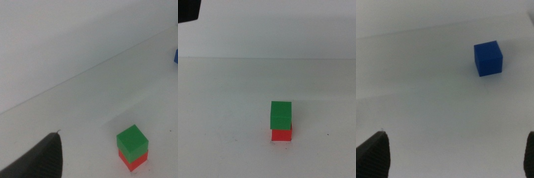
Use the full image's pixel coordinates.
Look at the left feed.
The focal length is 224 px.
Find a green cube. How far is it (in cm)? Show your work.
Pixel: (132, 139)
Edges: (124, 131), (141, 155)
Span in pixels = sqrt((141 - 124)^2 + (155 - 131)^2) = 29 px
Real span ≈ 6.5 cm
Distance = focal length * real span / span in pixels = 224 * 6.5 / 29 = 50.2 cm
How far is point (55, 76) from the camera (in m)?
0.714
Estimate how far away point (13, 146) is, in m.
0.594
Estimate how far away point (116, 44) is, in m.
0.801
